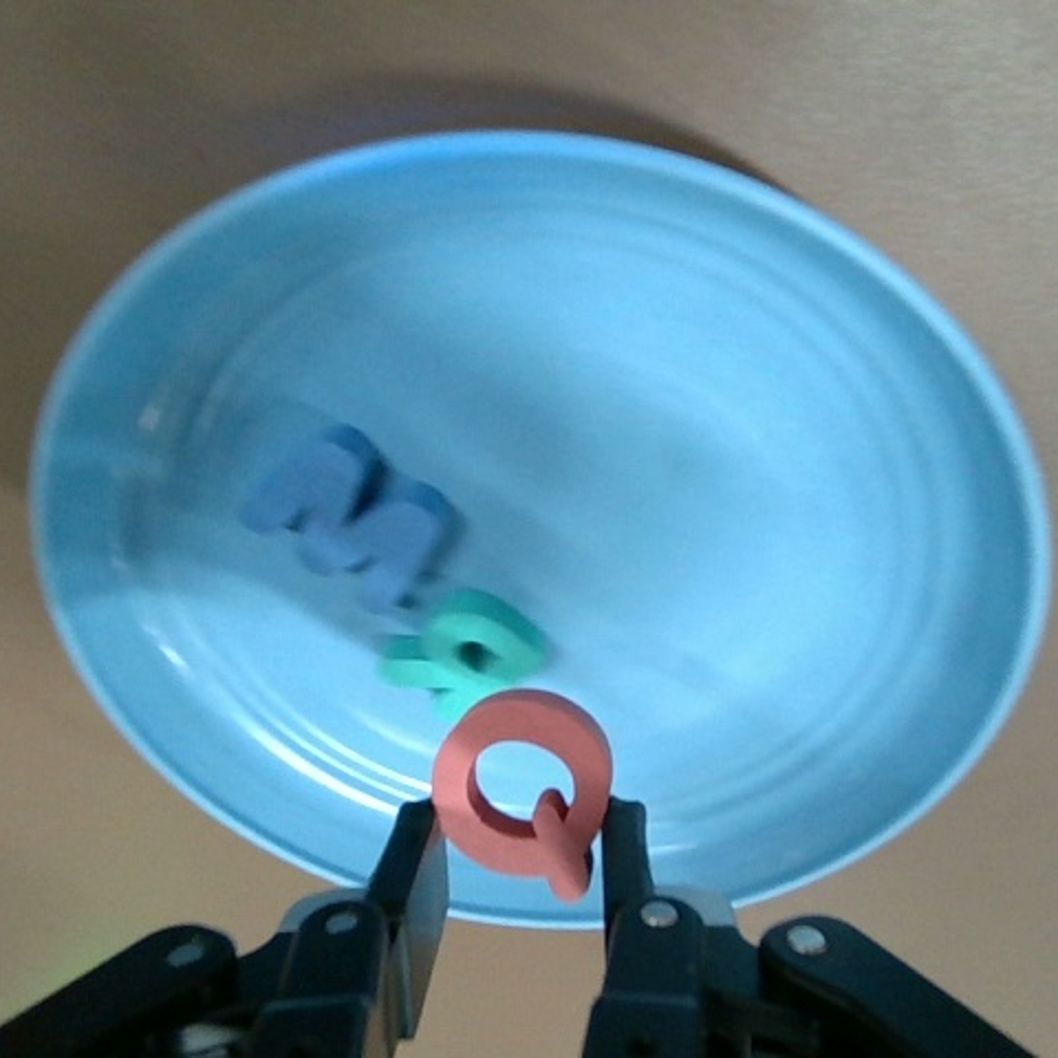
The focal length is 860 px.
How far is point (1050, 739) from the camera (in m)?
0.210
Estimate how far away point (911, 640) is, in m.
0.186
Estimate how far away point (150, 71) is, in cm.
13.9
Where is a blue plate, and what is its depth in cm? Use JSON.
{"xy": [794, 508], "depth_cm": 17.3}
